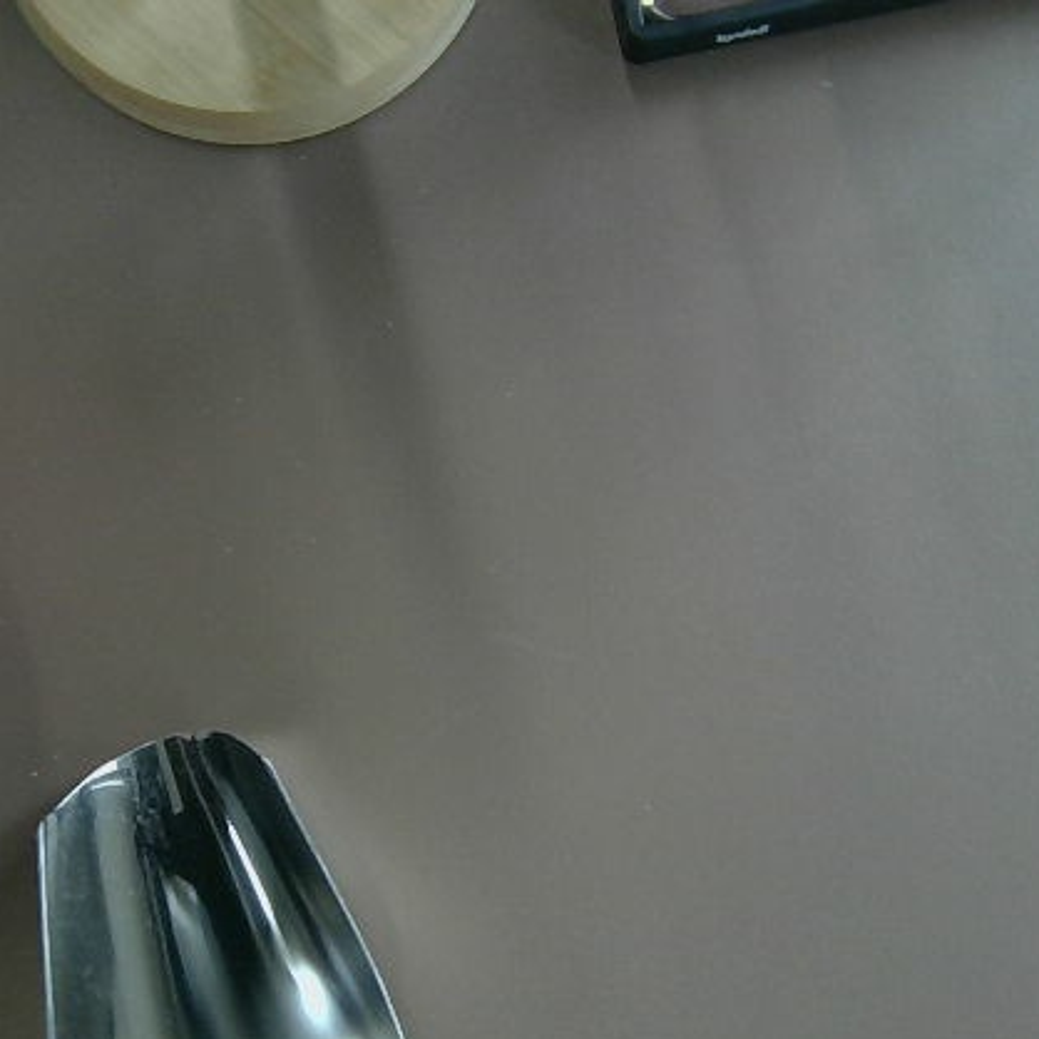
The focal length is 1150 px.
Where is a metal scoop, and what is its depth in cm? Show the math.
Pixel: (215, 997)
Edge pixels: (45, 979), (370, 958)
Size in the image = √((370 - 45)² + (979 - 958)²) = 326 px
True size ≈ 9.2 cm
Distance = focal length × true size / size in the image = 1150 × 9.2 / 326 = 32.5 cm
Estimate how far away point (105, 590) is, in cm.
34.9
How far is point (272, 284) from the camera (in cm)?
34.7
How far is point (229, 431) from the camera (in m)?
0.348
